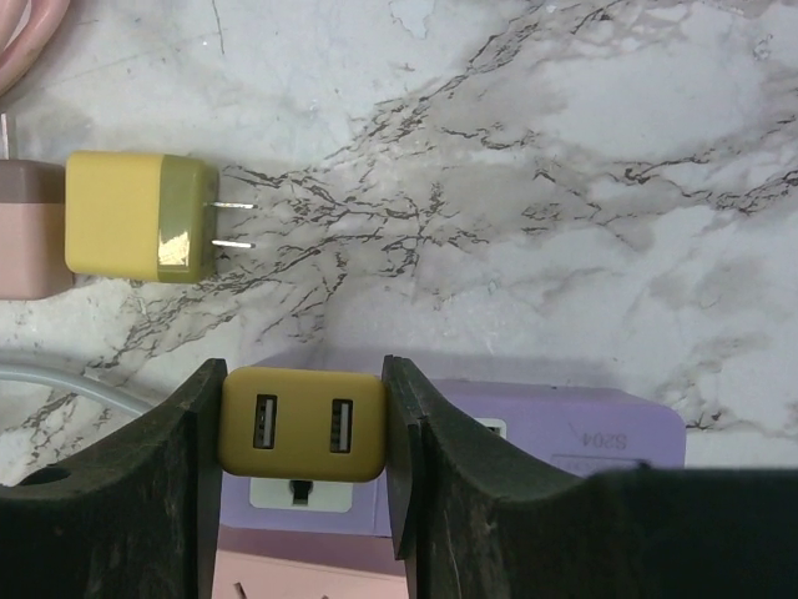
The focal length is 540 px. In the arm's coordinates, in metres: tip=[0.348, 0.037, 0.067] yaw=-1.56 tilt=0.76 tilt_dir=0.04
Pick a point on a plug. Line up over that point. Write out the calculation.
Plug: pixel (302, 417)
Where the gripper would land: (309, 369)
Error right in the image ≈ 0.000 m
Error up in the image ≈ -0.004 m
Image right, in the arm's axes = (cos(yaw), sin(yaw)) = (cos(-1.56), sin(-1.56)) = (0.011, -1.000)
Image up, in the arm's axes = (-sin(yaw), cos(yaw)) = (1.000, 0.011)
Move = error right * image right + error up * image up = 0.000 * (0.011, -1.000) + (-0.004) * (1.000, 0.011) = (-0.004, 0.000) m
Target = tip + move = (0.348, 0.037) + (-0.004, 0.000) = (0.344, 0.037) m
Length of the move = sqrt((-0.004)^2 + 0.000^2) = 0.004 m
Lined up already (within 0.02 m)? 0.004 < 0.02, so yes
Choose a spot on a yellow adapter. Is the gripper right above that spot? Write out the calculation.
Yellow adapter: pixel (141, 196)
Where the gripper would land: (309, 369)
Error right in the image ≈ -0.054 m
Error up in the image ≈ 0.050 m
Image right, in the arm's axes = (cos(yaw), sin(yaw)) = (cos(-1.56), sin(-1.56)) = (0.011, -1.000)
Image up, in the arm's axes = (-sin(yaw), cos(yaw)) = (1.000, 0.011)
Move = error right * image right + error up * image up = -0.054 * (0.011, -1.000) + 0.050 * (1.000, 0.011) = (0.049, 0.055) m
Target = tip + move = (0.348, 0.037) + (0.049, 0.055) = (0.397, 0.092) m
Length of the move = sqrt(0.049^2 + 0.055^2) = 0.074 m
Lined up (within 0.02 m)? 0.074 >= 0.02, so no
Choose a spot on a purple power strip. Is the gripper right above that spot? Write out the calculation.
Purple power strip: pixel (589, 429)
Where the gripper would land: (309, 369)
Error right in the image ≈ 0.090 m
Error up in the image ≈ -0.027 m
Image right, in the arm's axes = (cos(yaw), sin(yaw)) = (cos(-1.56), sin(-1.56)) = (0.011, -1.000)
Image up, in the arm's axes = (-sin(yaw), cos(yaw)) = (1.000, 0.011)
Move = error right * image right + error up * image up = 0.090 * (0.011, -1.000) + (-0.027) * (1.000, 0.011) = (-0.026, -0.090) m
Target = tip + move = (0.348, 0.037) + (-0.026, -0.090) = (0.322, -0.053) m
Length of the move = sqrt((-0.026)^2 + (-0.090)^2) = 0.094 m
Lined up (within 0.02 m)? 0.094 >= 0.02, so no
